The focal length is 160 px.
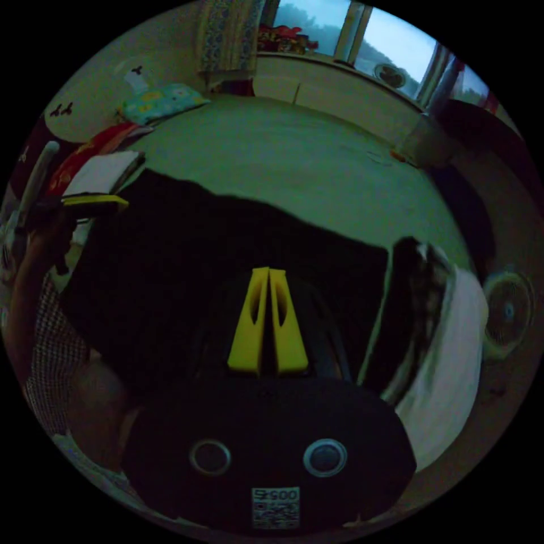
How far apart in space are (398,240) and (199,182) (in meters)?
0.558

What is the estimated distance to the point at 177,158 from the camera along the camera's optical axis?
40.2 cm

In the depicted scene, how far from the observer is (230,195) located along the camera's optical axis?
0.345m

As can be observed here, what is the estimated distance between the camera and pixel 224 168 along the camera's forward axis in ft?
1.272

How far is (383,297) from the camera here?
29.9cm

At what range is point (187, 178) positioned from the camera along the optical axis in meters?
0.366

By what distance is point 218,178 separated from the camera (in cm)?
36.9

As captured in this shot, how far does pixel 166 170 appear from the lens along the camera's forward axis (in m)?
0.376

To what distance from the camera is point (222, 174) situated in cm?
37.7

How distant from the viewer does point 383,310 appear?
0.948 feet

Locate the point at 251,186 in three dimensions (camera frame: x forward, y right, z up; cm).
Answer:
(36.6, -5.6, 22.9)

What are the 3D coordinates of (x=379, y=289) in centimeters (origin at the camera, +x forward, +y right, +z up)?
(29.8, 23.1, -2.8)

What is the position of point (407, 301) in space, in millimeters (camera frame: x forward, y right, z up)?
(236, 254, -47)
